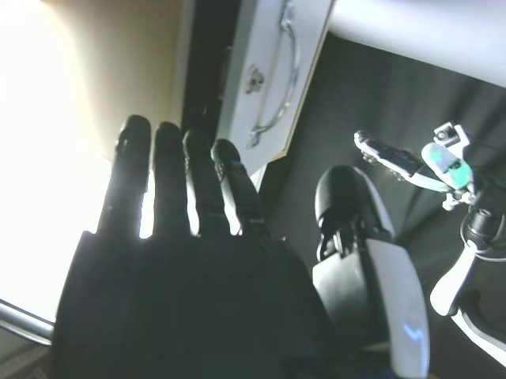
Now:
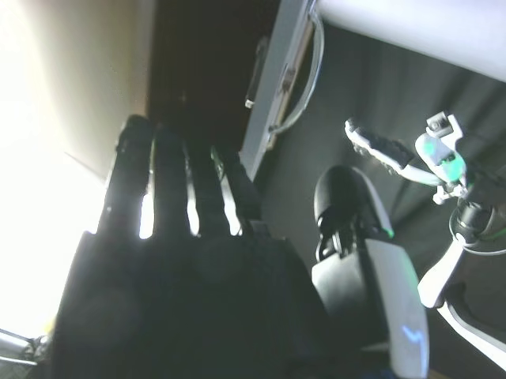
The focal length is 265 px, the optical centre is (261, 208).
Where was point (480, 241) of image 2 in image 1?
[492, 247]
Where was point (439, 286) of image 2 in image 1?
[452, 293]
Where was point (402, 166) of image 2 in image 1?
[411, 174]
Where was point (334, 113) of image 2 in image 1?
[345, 124]
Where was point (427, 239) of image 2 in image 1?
[440, 248]
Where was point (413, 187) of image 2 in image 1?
[424, 196]
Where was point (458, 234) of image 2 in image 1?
[469, 241]
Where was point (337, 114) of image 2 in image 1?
[348, 126]
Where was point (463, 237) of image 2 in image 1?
[475, 243]
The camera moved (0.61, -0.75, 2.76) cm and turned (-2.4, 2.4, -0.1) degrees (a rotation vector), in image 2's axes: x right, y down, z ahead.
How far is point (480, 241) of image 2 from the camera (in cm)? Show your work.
Same point in image 1: (492, 247)
Lens distortion: too large to triangulate
Estimated depth ≈ 51.7 cm
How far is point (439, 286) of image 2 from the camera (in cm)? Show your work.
Same point in image 1: (452, 293)
Lens distortion: small
With the camera's turn undone = (452, 293) rotated by (2.4, -2.4, 0.1) degrees = (433, 279)
Disparity in y = 279 - 286 = -7 px, too small to triangulate
Estimated depth ≈ 59.9 cm
